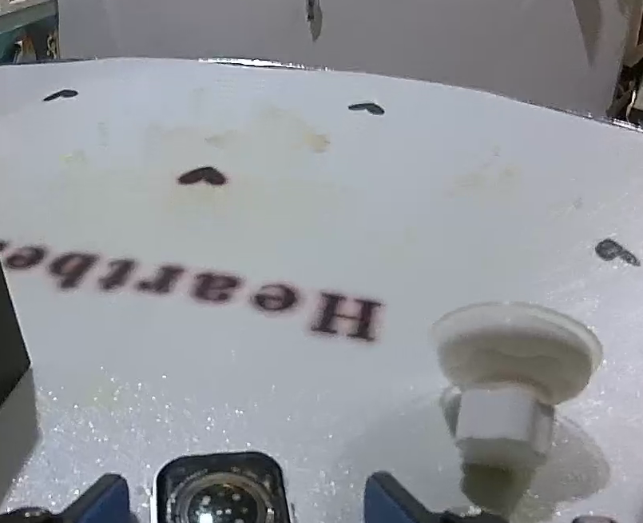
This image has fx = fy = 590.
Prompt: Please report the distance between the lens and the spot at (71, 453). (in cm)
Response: 16.4 cm

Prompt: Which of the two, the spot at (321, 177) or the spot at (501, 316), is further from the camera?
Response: The spot at (321, 177)

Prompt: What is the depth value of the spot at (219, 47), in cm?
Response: 109.7 cm

